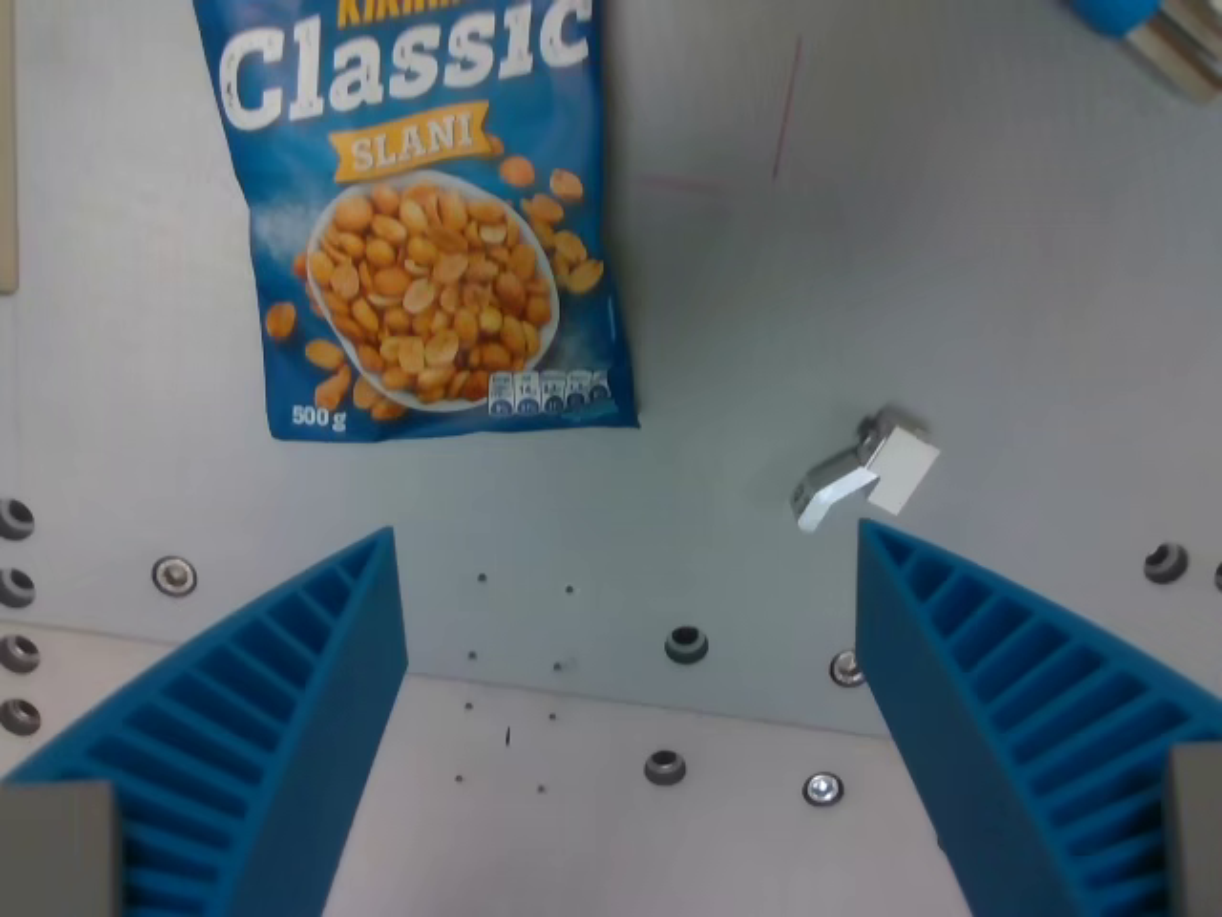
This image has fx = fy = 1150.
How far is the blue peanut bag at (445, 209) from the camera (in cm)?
40.2
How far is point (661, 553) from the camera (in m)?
0.47
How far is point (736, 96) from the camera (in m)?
0.40
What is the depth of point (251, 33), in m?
0.38
